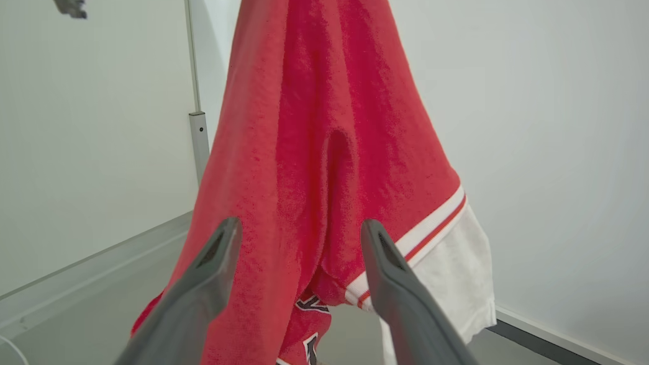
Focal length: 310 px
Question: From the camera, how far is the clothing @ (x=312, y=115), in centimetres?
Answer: Approximately 16.1 centimetres.

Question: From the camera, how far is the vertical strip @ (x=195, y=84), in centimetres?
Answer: Approximately 81.9 centimetres.

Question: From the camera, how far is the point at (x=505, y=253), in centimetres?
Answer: Approximately 63.5 centimetres.

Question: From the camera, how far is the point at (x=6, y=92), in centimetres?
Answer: Approximately 46.6 centimetres.

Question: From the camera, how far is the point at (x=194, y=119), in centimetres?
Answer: Approximately 83.8 centimetres.

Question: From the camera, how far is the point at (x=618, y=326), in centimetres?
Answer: Approximately 55.1 centimetres.

